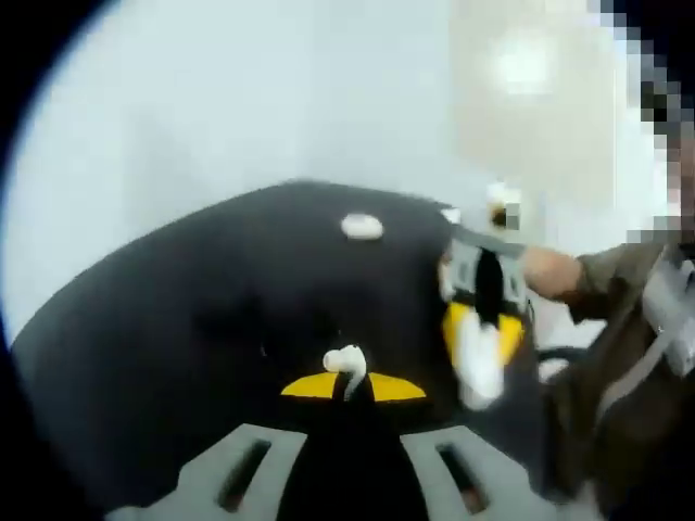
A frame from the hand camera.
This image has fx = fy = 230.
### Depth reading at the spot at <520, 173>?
51.1 centimeters

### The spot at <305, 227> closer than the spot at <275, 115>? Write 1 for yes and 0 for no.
1

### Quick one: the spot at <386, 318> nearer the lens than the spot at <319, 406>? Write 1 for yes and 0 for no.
0

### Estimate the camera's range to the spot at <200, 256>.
27.7 centimeters

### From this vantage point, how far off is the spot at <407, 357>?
16.9 centimeters

